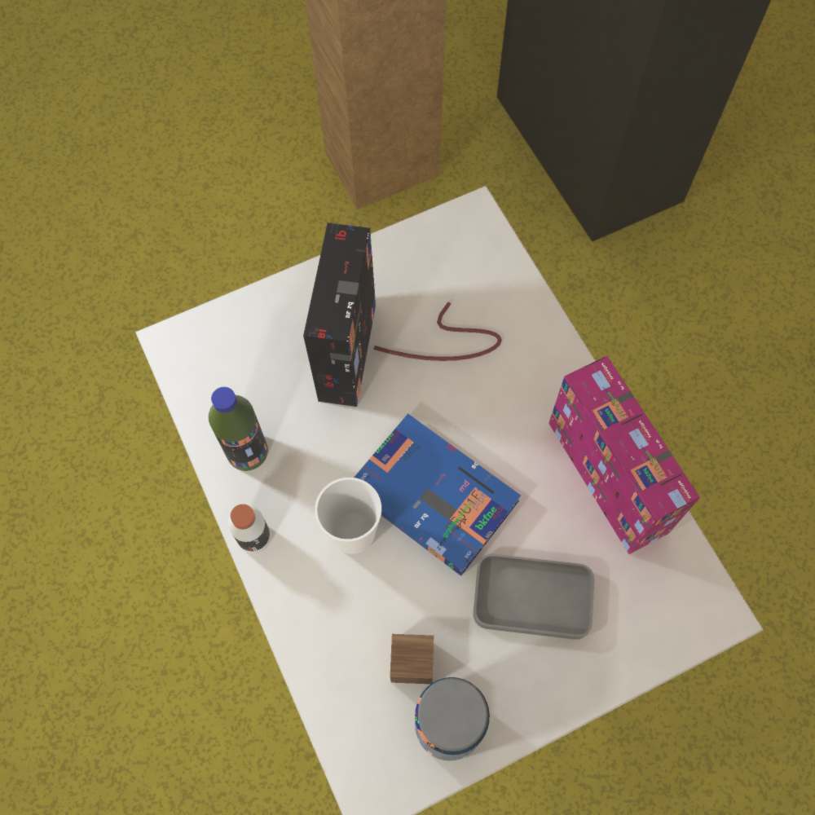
**please estimate depth for the jar at <451, 718>
(Unit: centimetres) No need to be exact. Don't use digits.**
One hundred thirteen centimetres

**please estimate depth for the point at <445, 524>
(Unit: centimetres) No need to be exact. Don't use digits.**
One hundred thirty-three centimetres

**please estimate depth for the bottle at <237, 429>
(Unit: centimetres) No need to be exact. Don't use digits.**
One hundred twenty-six centimetres

**please estimate depth for the point at <495, 105>
(Unit: centimetres) No need to be exact. Don't use digits.**
Two hundred seventy-eight centimetres

